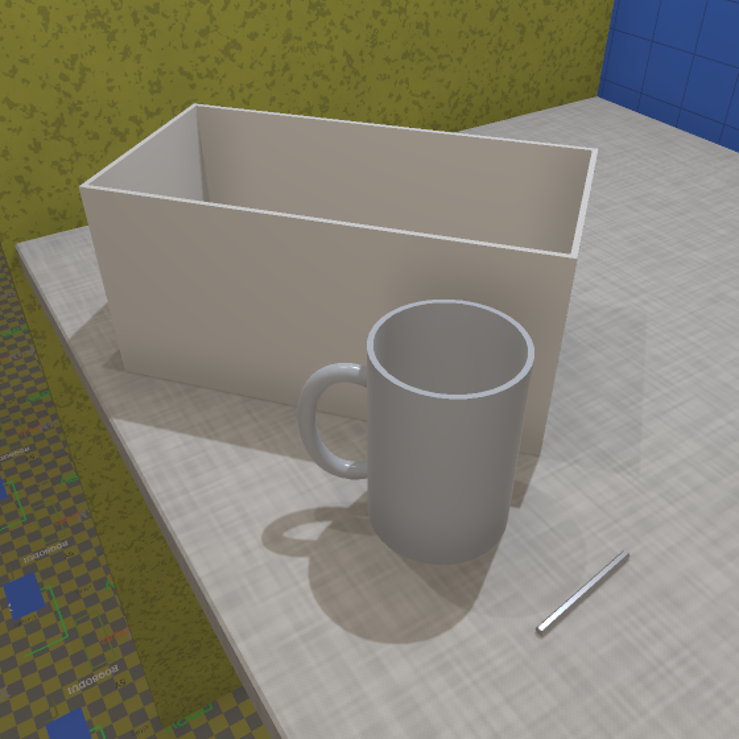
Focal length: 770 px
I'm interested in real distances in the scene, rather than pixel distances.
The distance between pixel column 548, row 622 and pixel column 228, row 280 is 0.259 meters.
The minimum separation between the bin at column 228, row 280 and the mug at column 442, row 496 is 0.019 meters.
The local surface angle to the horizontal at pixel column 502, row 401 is 90 degrees.
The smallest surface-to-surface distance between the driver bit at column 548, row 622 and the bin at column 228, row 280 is 0.080 meters.
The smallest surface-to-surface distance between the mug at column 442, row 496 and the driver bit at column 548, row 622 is 0.047 meters.
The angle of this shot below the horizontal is 38 degrees.
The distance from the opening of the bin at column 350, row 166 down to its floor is 0.133 meters.
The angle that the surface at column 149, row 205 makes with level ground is 90 degrees.
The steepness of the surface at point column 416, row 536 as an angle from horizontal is 90 degrees.
